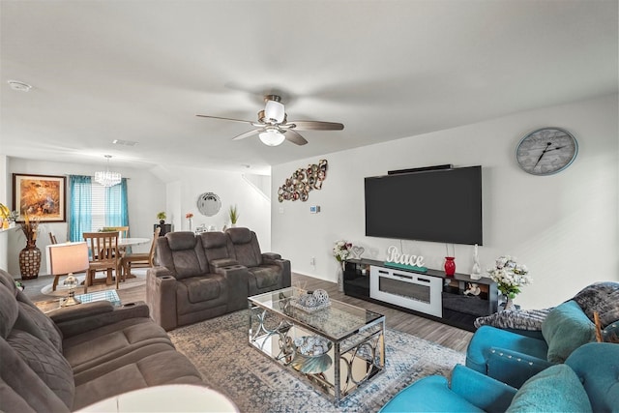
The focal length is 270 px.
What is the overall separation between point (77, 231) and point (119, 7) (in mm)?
6424

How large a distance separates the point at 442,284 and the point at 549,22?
2.62m

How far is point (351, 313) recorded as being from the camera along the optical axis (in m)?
2.47

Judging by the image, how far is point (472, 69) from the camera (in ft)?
6.75

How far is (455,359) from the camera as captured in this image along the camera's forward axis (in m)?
2.43

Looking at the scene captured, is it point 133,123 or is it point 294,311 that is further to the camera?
point 133,123

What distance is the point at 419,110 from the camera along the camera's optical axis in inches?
115

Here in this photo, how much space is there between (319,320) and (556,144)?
300 centimetres

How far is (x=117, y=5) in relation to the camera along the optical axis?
141 centimetres

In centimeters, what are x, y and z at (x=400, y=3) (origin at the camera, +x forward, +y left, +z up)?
(141, -48, 106)

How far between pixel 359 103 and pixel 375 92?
0.87 feet

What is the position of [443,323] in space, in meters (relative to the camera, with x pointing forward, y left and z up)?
(3.21, -1.60, -1.40)

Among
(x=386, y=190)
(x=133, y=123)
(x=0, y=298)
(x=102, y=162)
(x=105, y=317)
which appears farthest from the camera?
(x=102, y=162)

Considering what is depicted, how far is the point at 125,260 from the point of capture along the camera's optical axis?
5133 millimetres

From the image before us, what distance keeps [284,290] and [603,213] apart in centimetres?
330

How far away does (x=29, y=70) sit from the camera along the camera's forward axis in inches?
80.0

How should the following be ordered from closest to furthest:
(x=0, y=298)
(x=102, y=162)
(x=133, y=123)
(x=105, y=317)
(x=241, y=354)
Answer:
(x=0, y=298) → (x=105, y=317) → (x=241, y=354) → (x=133, y=123) → (x=102, y=162)

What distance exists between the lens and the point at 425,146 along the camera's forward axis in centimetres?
378

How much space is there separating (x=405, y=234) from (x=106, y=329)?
346cm

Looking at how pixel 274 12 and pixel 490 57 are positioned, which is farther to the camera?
pixel 490 57

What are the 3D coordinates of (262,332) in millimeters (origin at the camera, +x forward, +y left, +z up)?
(2871, 500, -1340)

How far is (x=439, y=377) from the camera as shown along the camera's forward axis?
1495 mm
